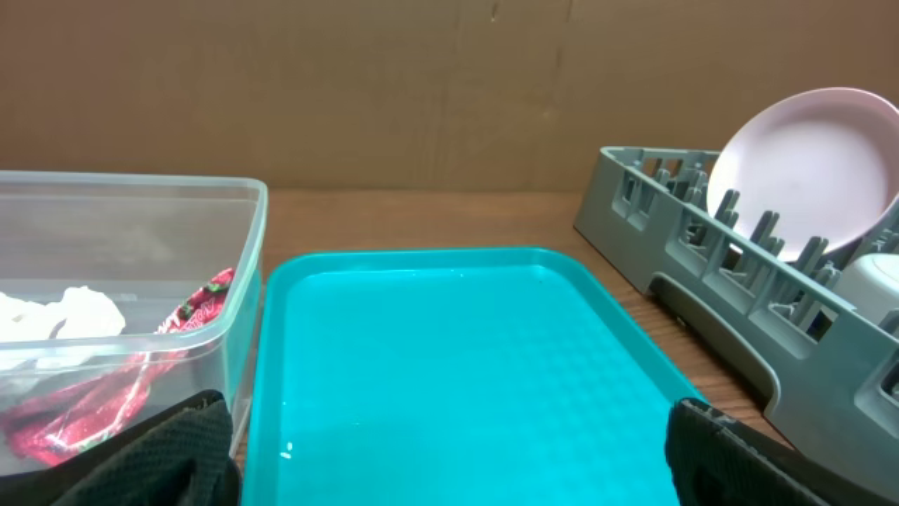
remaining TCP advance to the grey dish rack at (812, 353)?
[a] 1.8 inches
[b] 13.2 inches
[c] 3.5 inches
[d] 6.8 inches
[d]

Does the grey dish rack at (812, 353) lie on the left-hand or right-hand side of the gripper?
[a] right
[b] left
[a]

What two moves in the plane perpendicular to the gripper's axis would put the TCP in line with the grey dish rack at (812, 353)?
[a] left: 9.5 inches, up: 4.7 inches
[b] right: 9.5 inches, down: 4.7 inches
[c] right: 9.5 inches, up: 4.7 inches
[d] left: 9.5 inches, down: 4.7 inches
[b]

